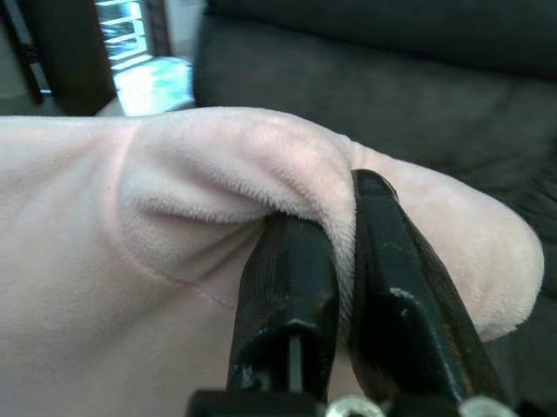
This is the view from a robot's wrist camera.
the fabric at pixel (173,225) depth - 0.077 m
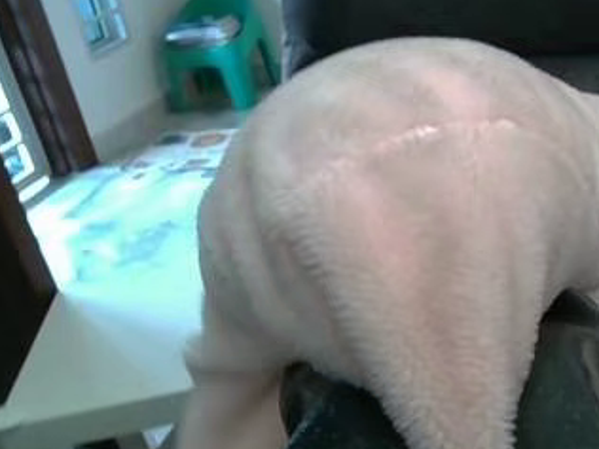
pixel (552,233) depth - 0.072 m
